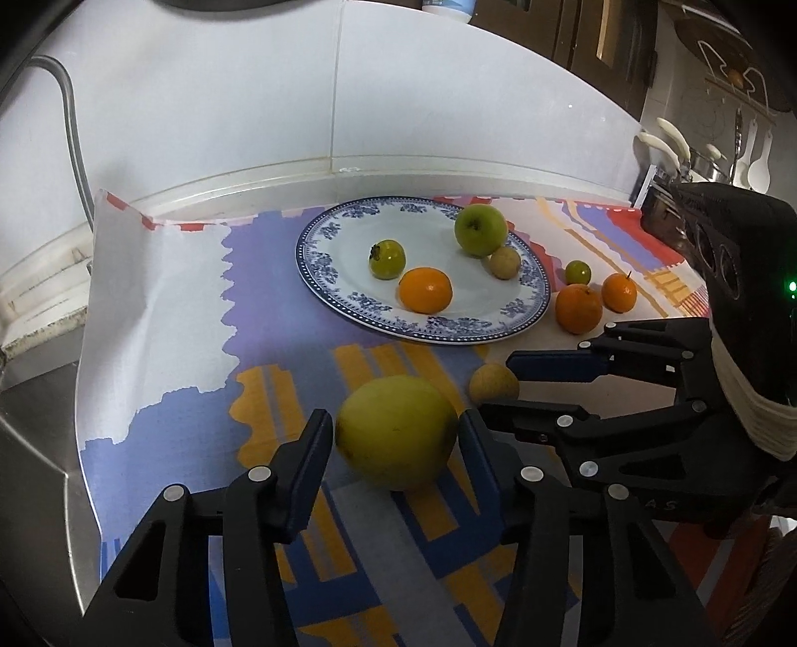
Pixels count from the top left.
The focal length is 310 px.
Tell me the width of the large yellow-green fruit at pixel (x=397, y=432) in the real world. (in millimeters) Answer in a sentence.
The large yellow-green fruit at pixel (x=397, y=432) is approximately 45 mm in width.
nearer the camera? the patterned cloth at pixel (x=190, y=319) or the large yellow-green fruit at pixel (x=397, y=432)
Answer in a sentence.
Out of the patterned cloth at pixel (x=190, y=319) and the large yellow-green fruit at pixel (x=397, y=432), closest to the camera is the large yellow-green fruit.
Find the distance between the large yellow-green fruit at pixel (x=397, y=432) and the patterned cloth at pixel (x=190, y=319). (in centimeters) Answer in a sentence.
A string stretched from the large yellow-green fruit at pixel (x=397, y=432) to the patterned cloth at pixel (x=190, y=319) would measure 17.3 cm.
